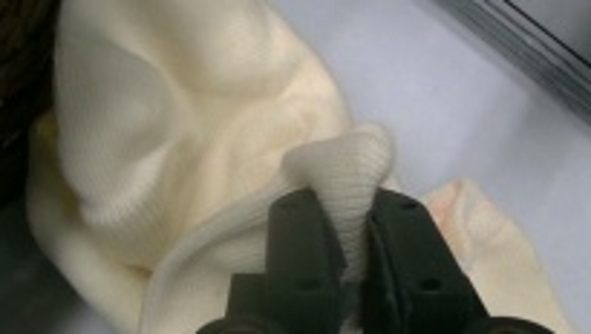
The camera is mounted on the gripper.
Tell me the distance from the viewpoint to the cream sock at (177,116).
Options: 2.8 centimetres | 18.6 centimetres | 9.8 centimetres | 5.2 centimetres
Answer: 9.8 centimetres
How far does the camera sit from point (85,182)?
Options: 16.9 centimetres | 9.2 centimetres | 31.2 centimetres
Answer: 9.2 centimetres
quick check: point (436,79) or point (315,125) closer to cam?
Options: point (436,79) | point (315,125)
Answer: point (315,125)
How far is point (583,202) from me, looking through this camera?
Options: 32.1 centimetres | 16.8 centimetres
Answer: 16.8 centimetres
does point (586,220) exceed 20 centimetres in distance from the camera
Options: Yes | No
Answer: No
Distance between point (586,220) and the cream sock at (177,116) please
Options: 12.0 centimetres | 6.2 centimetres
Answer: 12.0 centimetres
